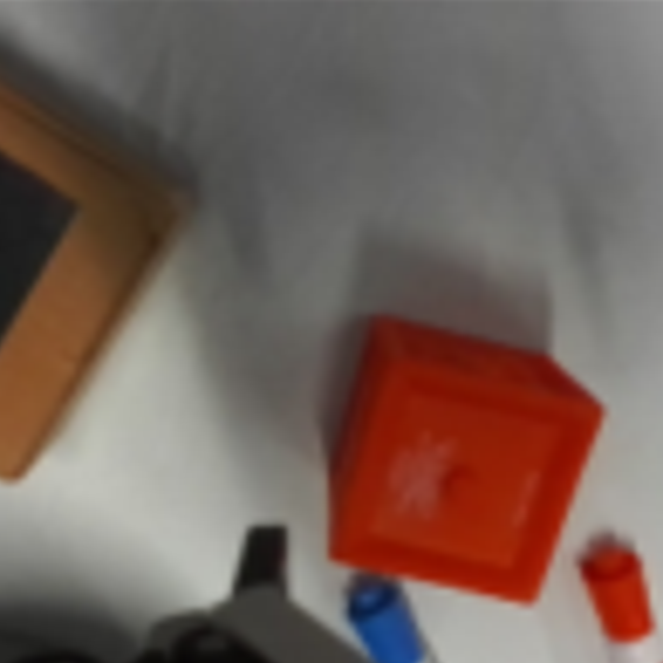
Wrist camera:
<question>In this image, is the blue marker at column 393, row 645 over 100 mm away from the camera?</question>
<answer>yep</answer>
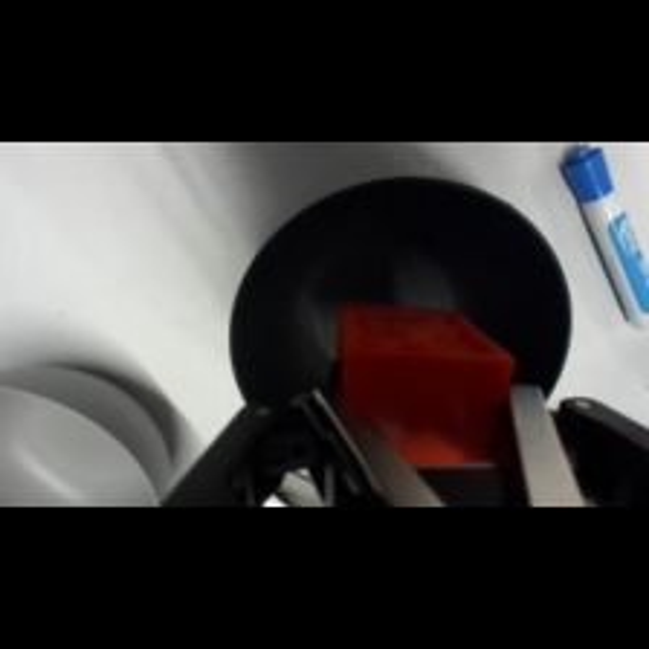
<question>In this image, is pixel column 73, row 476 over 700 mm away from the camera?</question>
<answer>nope</answer>
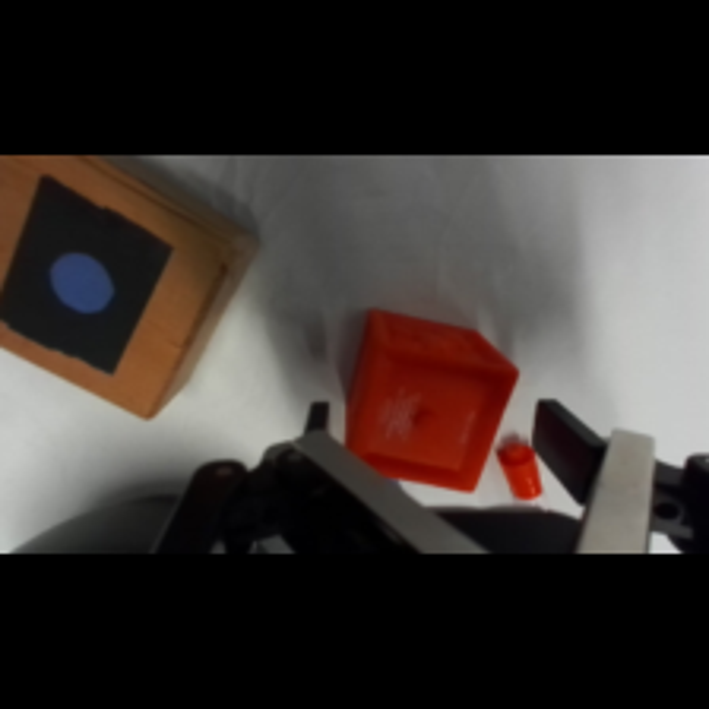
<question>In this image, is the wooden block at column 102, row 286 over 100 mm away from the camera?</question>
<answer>yep</answer>
